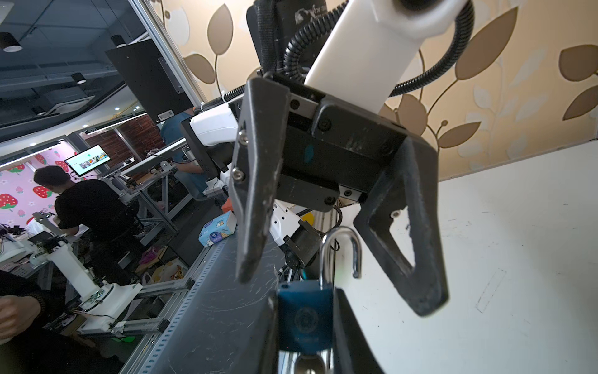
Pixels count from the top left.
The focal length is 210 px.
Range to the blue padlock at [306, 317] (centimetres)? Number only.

7.8

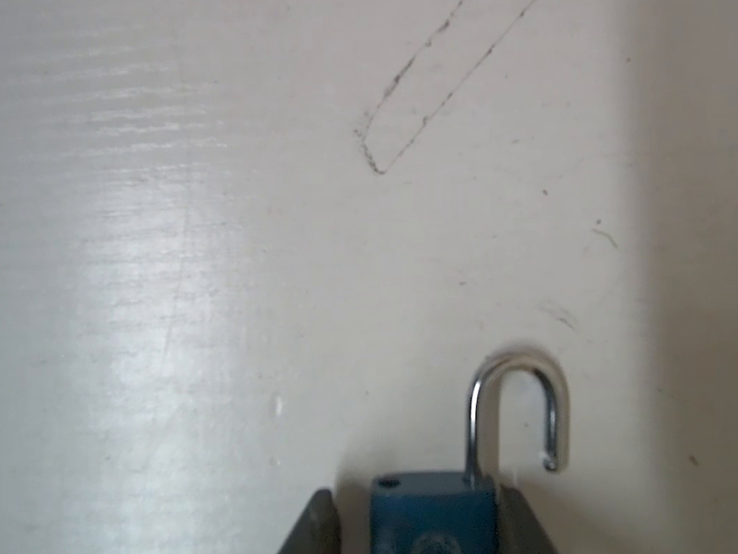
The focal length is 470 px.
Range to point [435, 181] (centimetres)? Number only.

10.2

